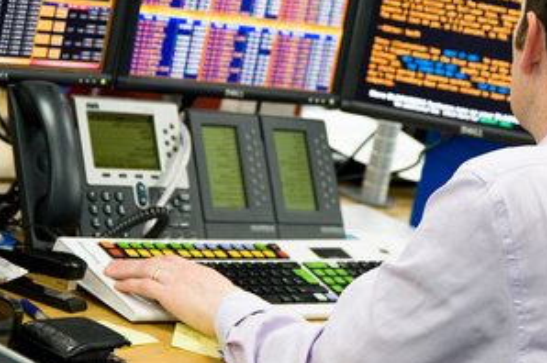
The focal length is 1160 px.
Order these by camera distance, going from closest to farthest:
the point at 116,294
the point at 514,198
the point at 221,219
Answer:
1. the point at 514,198
2. the point at 116,294
3. the point at 221,219

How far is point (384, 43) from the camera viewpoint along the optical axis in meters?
2.03

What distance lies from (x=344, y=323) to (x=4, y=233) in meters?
0.66

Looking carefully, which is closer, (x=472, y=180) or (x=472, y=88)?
(x=472, y=180)

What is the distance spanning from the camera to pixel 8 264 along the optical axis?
1338 mm

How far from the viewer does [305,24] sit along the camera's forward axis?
1.97 meters

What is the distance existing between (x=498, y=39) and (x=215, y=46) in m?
0.51

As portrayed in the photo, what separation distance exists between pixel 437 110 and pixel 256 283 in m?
0.63

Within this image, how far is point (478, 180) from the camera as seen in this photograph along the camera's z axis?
1166mm

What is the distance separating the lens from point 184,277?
1.49 metres

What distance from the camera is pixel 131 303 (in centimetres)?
148

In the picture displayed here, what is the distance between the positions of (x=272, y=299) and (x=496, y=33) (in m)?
0.75

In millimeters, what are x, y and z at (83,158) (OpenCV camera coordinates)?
(-279, -34, 1718)

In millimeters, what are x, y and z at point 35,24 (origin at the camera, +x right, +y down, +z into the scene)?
(-351, -232, 1718)

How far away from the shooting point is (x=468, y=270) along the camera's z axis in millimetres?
1148

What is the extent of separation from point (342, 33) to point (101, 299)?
726mm

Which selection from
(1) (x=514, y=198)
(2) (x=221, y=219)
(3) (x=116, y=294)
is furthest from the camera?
(2) (x=221, y=219)

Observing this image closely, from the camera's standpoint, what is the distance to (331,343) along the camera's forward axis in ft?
4.01

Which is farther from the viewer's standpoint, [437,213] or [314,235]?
[314,235]

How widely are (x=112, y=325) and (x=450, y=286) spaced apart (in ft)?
1.59

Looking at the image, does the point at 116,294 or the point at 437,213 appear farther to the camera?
the point at 116,294

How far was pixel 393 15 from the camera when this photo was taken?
6.60 feet

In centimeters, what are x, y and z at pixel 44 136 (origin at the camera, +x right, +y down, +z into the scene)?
(-32, -6, 166)
